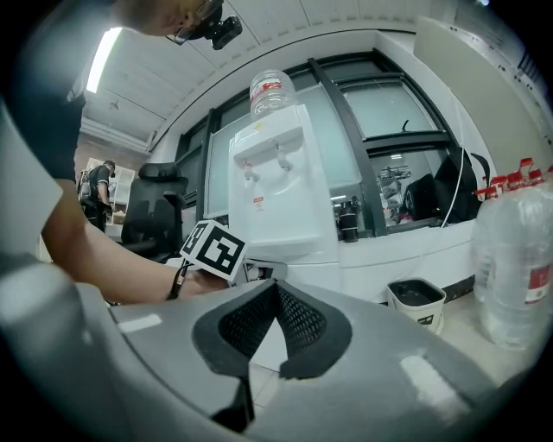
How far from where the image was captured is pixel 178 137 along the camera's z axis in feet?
6.507

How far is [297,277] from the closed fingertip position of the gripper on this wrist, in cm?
20.4

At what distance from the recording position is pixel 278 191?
0.353 meters

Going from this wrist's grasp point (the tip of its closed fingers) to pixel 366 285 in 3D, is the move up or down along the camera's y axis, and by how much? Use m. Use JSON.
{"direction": "down", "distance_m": 0.236}

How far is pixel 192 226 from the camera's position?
1.586m

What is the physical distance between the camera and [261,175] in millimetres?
385

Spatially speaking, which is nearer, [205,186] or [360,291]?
[360,291]

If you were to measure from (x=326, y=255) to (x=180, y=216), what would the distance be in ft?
2.528

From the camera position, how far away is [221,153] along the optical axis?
1469 millimetres

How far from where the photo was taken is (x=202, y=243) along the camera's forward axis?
0.489 ft

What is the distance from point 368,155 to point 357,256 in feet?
2.576

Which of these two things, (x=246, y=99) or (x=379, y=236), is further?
(x=246, y=99)

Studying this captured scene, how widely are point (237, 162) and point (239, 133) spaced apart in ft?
0.371

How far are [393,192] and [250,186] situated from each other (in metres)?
0.999

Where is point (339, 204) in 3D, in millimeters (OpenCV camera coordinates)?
(479, -108, 943)

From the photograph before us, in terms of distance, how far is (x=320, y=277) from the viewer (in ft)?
0.876

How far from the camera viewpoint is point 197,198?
4.726ft

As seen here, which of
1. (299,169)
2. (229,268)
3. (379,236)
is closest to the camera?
(229,268)

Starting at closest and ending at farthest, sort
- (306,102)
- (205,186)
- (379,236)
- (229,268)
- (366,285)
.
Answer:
1. (229,268)
2. (366,285)
3. (379,236)
4. (306,102)
5. (205,186)

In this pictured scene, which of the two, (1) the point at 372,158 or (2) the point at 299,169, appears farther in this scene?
(1) the point at 372,158

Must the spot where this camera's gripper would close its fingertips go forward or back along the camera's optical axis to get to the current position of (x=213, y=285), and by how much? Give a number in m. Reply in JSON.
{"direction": "forward", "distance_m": 0.058}

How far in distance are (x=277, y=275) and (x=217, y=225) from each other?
0.493 ft

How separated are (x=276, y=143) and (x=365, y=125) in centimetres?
104.6

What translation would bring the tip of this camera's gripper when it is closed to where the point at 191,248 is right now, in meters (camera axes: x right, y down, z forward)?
(-0.102, -0.015, 0.042)

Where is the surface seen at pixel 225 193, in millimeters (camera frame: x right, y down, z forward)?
(-552, -267, 1363)

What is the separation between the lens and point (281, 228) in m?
0.335

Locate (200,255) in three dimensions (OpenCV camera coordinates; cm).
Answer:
(-9.4, 4.5, 14.4)
